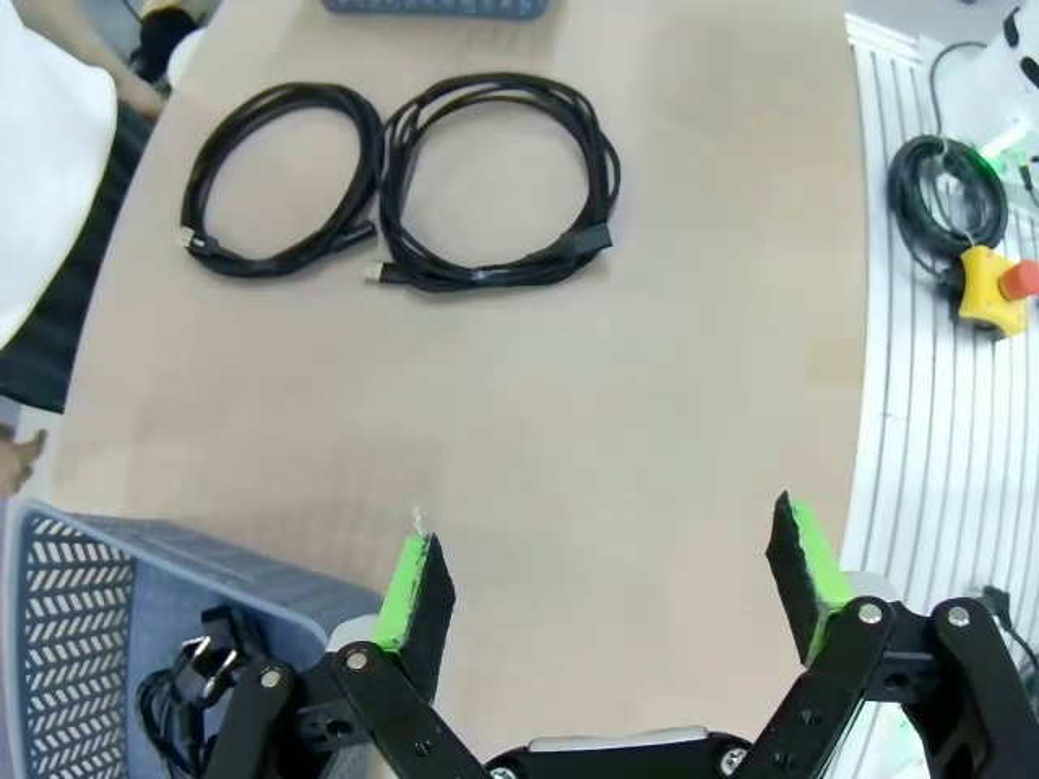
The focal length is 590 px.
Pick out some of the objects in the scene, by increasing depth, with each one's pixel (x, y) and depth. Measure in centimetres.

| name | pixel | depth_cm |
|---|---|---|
| blue plastic basket | [96, 606] | 31.7 |
| coiled black cable | [156, 732] | 32.9 |
| coiled black cable | [411, 263] | 37.2 |
| coiled black cable | [348, 228] | 38.4 |
| coiled black cable | [929, 234] | 48.8 |

